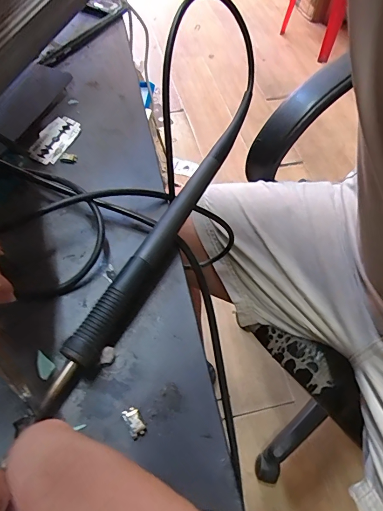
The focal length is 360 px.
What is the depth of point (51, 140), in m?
0.241
